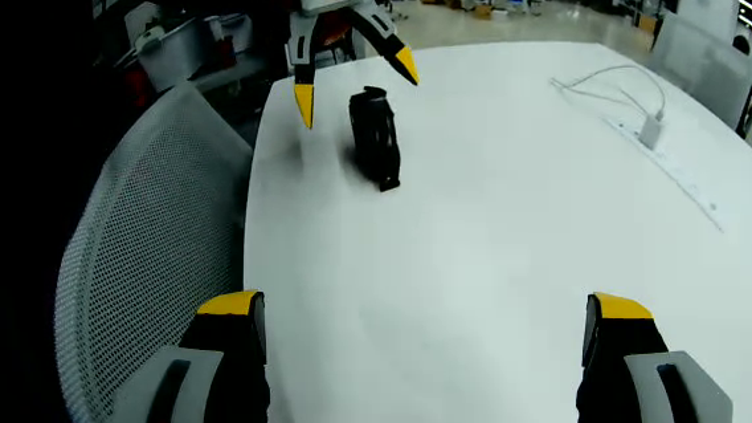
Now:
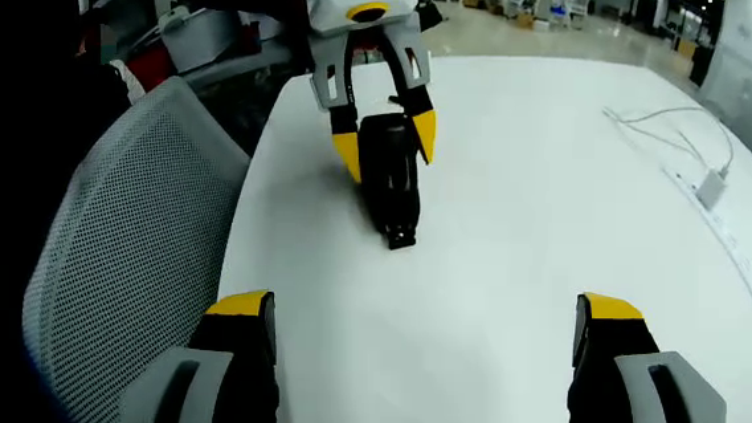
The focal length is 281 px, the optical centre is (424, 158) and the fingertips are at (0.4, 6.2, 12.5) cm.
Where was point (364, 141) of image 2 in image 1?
[355, 112]
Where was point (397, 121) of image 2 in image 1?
[376, 94]
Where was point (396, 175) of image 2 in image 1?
[381, 131]
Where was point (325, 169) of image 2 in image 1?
[320, 145]
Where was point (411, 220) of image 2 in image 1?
[396, 169]
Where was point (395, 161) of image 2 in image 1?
[378, 121]
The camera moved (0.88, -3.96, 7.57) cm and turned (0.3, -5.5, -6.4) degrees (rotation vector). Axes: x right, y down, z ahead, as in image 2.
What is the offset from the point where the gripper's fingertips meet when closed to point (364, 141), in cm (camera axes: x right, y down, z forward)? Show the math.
Match in image 1: (355, 112)
Lens distortion: too large to triangulate
Estimated depth ≈ 22.3 cm
Right of the camera = (x − centre x) × depth ÷ focal length = (364 − 424) × 22.3 ÷ 281 = -4.8 cm
Down from the camera = (y − centre y) × depth ÷ focal length = (141 − 158) × 22.3 ÷ 281 = -1.3 cm
Offset = (right, down, depth) − fingertips = (-4.8, -1.3, 22.3) − (0.4, 6.2, 12.5) = (-5.2, -7.5, 9.8) cm
Between the fingers? no
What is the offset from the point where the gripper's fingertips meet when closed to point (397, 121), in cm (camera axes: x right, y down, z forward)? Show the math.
Match in image 1: (376, 94)
Lens distortion: small
With the camera's turn undone = (376, 94) rotated by (-0.3, 5.5, 6.4) degrees = (411, 93)
Disparity in y = 93 − 121 = -28 px
Pixels from centre = 93 − 158 = -65 px
Depth = (focal length × move down − pixels from centre × move ahead) ÷ disparity = (281 × (-3.96) − (-65) × 7.57) ÷ (-28) = (-1112.76 − (-492.05)) ÷ (-28) = -620.71 ÷ (-28) = 22.2 cm
Right of the camera = (x − centre x) × depth ÷ focal length = (397 − 424) × 22.2 ÷ 281 = -2.1 cm
Down from the camera = (y − centre y) × depth ÷ focal length = (121 − 158) × 22.2 ÷ 281 = -2.9 cm
Offset = (right, down, depth) − fingertips = (-2.1, -2.9, 22.2) − (0.4, 6.2, 12.5) = (-2.5, -9.1, 9.7) cm
Between the fingers? no
